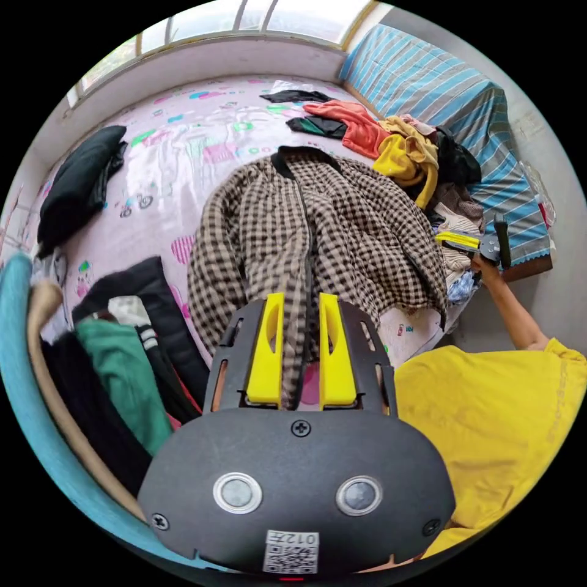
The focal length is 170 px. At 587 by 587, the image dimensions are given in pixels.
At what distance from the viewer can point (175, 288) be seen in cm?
34.3

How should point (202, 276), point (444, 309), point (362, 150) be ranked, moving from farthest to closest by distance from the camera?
1. point (362, 150)
2. point (444, 309)
3. point (202, 276)

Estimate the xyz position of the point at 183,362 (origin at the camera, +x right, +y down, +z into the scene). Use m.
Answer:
(-0.237, 0.134, 0.304)

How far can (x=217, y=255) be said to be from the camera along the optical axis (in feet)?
0.971

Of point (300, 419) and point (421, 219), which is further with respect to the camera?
point (421, 219)

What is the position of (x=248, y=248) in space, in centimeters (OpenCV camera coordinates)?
(-9.8, -10.4, 34.1)

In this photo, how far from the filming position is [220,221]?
312mm

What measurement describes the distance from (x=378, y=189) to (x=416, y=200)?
0.780 ft

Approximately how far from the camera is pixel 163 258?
0.345 metres

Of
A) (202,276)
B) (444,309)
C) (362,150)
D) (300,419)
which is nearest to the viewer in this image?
(300,419)

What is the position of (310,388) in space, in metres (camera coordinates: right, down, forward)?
(0.038, 0.224, 0.394)

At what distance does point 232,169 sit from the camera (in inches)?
16.95

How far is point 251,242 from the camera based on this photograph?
34.1 cm

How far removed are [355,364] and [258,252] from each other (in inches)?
12.25

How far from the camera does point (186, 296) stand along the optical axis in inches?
13.72

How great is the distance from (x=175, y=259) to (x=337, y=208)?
45.1 centimetres

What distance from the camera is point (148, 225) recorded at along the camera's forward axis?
13.53 inches

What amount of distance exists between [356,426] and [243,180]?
0.516m

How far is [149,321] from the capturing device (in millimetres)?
268

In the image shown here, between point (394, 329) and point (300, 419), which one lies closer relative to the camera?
point (300, 419)

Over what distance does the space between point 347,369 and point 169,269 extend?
43.9 cm

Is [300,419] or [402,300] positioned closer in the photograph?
[300,419]

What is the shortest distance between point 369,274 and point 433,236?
318mm
